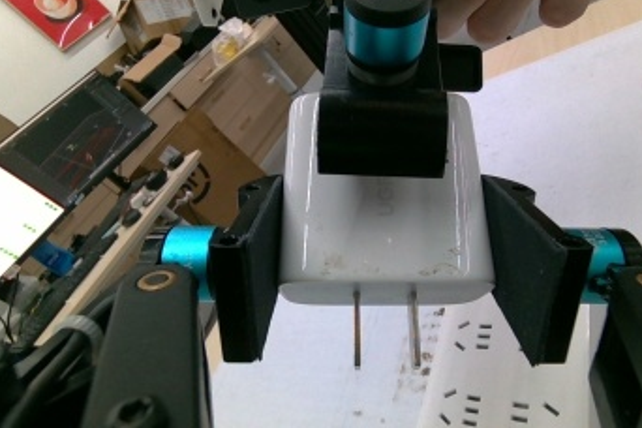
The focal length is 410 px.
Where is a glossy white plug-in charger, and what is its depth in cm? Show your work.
Position in the image: (385, 237)
Opposite edges: (284, 198), (481, 198)
Size in pixels = 481 - 284 = 197 px
Actual size ≈ 4.8 cm
Distance = focal length · actual size / size in pixels = 410 · 4.8 / 197 = 10.0 cm
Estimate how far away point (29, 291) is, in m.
1.455
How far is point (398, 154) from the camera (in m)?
0.089
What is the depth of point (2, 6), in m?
2.464
